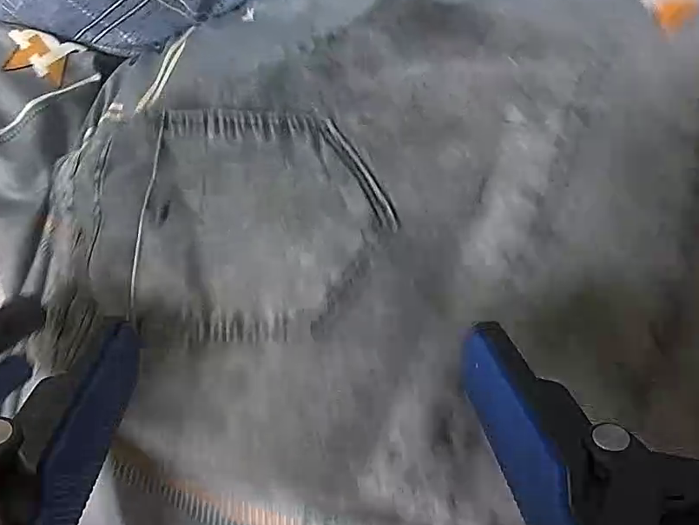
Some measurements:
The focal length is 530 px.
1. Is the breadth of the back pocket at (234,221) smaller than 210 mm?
Yes
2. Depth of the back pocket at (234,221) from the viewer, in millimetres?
Approx. 254 mm
